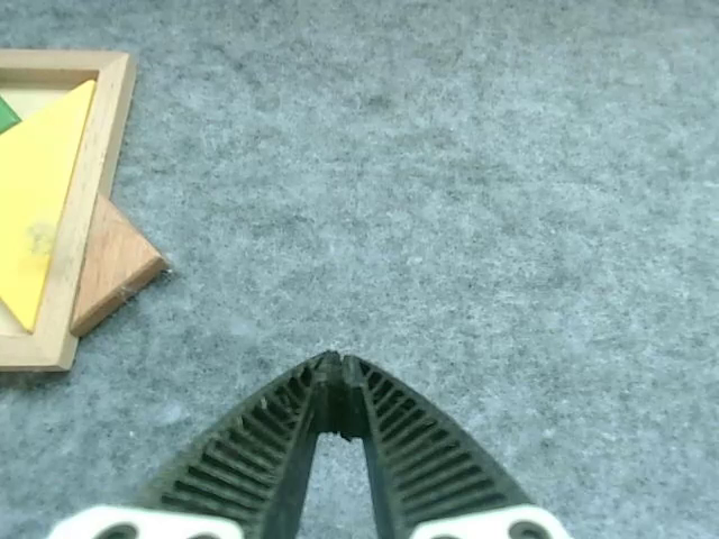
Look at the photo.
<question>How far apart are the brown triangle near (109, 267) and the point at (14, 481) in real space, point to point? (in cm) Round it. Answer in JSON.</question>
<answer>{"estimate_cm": 7}</answer>
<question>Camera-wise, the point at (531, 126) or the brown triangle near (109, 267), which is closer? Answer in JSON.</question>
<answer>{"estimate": "brown triangle near (109, 267)"}</answer>
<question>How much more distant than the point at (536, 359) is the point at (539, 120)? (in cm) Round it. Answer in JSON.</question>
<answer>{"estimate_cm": 4}</answer>
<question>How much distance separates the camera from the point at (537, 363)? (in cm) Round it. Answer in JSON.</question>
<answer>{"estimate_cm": 16}</answer>
